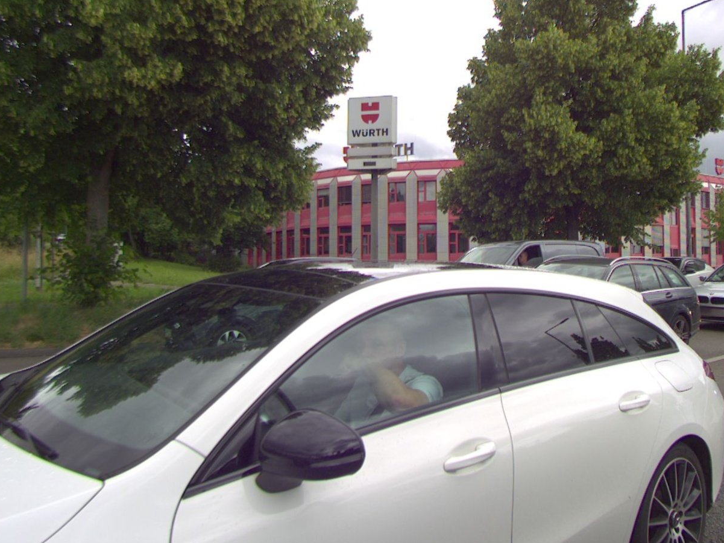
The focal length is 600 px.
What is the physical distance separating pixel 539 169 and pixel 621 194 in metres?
3.48

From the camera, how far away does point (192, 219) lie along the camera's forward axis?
12834 mm

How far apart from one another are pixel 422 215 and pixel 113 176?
93.0ft

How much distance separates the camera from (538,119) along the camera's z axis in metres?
16.0

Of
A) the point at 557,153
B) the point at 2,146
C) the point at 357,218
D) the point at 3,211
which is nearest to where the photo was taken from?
the point at 3,211

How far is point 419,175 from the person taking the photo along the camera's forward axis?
3982 centimetres

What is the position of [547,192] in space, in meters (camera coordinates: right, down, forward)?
(5.51, -2.26, 17.40)

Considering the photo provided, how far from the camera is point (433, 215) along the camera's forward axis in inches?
1558

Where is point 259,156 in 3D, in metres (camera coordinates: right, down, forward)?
(-2.04, -2.23, 12.08)

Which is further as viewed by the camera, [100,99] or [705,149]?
[705,149]

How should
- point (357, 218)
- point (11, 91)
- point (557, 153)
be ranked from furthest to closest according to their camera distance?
point (357, 218) > point (557, 153) > point (11, 91)

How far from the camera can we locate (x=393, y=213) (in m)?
40.8

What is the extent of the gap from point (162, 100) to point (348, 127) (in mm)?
18310

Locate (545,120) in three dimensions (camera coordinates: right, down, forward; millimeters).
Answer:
(4946, -3909, 15620)

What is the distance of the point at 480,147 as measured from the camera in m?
21.8

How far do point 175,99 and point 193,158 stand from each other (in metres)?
2.17

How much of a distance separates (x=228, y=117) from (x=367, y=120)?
16.5 metres

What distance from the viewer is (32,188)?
12.2 m

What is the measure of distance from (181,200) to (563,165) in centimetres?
1024

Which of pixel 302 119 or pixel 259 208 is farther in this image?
pixel 302 119

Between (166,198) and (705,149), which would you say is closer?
(166,198)

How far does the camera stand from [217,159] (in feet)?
38.0

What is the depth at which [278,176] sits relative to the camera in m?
12.3
